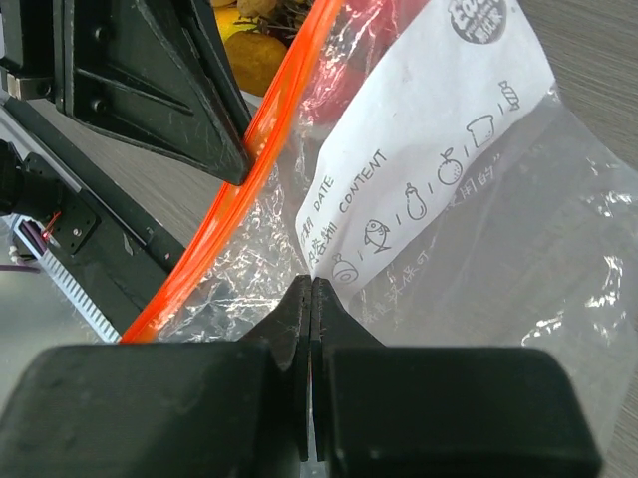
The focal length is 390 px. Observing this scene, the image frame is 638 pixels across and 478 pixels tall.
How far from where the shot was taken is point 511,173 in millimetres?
390

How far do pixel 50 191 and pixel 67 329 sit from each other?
7.81 inches

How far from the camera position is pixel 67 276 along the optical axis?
0.555 meters

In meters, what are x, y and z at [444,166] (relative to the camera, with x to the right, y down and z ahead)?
(0.053, -0.031, 0.168)

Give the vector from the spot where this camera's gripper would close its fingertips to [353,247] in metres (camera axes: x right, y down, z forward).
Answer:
(0.016, -0.014, 0.007)

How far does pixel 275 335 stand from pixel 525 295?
34.9 cm

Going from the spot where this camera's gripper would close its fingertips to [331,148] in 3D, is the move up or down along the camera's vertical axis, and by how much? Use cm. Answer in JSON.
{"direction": "up", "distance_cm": 4.9}

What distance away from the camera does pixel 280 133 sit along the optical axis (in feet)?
0.548

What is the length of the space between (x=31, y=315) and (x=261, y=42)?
0.525 metres

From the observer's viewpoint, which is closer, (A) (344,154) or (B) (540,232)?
(A) (344,154)

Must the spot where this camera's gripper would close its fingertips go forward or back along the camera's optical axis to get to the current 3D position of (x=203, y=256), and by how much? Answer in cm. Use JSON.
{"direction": "forward", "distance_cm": 2.6}

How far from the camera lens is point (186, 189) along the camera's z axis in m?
0.516

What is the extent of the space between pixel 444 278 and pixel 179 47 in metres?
0.323

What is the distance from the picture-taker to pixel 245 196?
0.176 metres

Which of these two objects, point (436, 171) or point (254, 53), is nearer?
point (436, 171)

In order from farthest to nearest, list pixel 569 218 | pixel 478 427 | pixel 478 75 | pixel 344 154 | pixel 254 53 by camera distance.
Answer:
1. pixel 569 218
2. pixel 254 53
3. pixel 478 75
4. pixel 344 154
5. pixel 478 427

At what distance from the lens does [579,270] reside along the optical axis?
35.8 cm

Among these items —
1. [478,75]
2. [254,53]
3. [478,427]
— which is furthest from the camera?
[254,53]

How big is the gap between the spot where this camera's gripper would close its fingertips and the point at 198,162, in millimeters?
80

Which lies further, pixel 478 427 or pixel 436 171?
pixel 436 171

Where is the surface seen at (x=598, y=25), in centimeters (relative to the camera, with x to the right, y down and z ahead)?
(28.0, -21.5, 39.0)

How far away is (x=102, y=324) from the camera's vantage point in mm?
520

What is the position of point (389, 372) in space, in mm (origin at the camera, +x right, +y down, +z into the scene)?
(6, 12, 34)

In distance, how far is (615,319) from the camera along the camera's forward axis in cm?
34.3

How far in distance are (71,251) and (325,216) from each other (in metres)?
0.548

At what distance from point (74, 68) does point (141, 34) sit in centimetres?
3.1

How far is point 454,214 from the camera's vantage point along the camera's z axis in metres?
0.404
